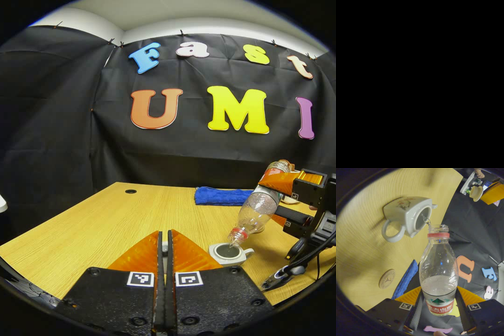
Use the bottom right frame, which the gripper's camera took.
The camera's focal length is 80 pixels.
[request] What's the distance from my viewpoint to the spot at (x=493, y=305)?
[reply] 3.2 cm
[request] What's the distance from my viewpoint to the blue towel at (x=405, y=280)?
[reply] 39.4 cm
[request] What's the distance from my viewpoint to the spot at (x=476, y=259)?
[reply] 66.5 cm
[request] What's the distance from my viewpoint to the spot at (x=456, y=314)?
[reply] 39.1 cm
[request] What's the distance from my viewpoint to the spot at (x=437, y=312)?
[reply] 10.1 cm
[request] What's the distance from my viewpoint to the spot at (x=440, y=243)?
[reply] 9.9 cm
